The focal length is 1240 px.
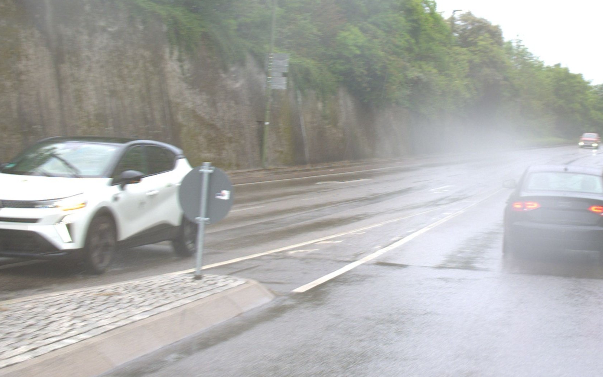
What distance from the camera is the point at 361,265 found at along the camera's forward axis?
15.8m

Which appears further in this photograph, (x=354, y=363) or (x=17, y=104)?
(x=17, y=104)

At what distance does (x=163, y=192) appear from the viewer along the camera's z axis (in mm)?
15433

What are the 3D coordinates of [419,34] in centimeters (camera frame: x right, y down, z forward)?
(569, -737, 5960)

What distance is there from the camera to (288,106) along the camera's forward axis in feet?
141

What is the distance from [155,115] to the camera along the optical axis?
106ft

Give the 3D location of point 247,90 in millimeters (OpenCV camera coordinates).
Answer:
(-1697, -3100, 39242)

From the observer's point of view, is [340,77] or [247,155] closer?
[247,155]

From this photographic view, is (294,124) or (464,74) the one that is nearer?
(294,124)

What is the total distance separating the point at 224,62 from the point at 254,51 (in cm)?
236

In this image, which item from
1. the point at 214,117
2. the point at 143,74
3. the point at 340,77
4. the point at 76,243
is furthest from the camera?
the point at 340,77

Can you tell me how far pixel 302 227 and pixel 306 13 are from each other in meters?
27.2

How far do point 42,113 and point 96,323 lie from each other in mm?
18163

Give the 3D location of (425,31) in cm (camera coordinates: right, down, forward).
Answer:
(579, -729, 5765)

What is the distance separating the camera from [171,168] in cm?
1580

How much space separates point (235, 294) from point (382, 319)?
137 centimetres

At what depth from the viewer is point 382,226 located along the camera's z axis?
22071mm

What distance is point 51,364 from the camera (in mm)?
7713

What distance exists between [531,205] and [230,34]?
71.5 ft

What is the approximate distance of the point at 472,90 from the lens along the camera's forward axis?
216 ft

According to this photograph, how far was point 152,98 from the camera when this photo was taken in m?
32.3

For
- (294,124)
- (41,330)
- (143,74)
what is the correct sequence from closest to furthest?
(41,330) < (143,74) < (294,124)

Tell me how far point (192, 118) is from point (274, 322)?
2417cm
